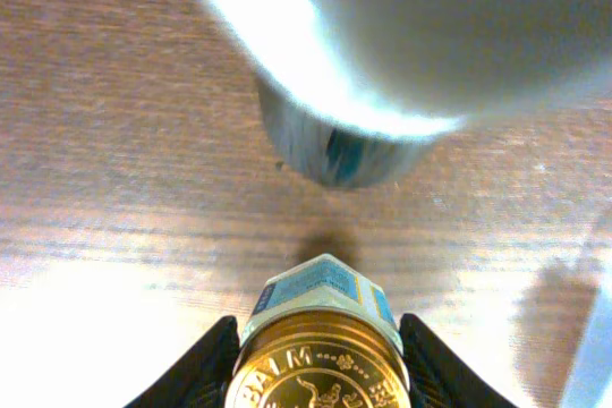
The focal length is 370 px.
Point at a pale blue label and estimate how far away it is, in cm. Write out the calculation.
Position in the image: (323, 273)
Edges: (263, 290), (355, 279)
Size in the image = √((355 − 263)² + (290 − 279)²) = 93 px
Real size ≈ 2.7 cm
Distance from the camera = focal length × real size ÷ size in the image = 370 × 2.7 ÷ 93 = 10.7 cm
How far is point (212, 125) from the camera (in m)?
0.124
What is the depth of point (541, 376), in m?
0.138
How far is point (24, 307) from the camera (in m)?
0.139
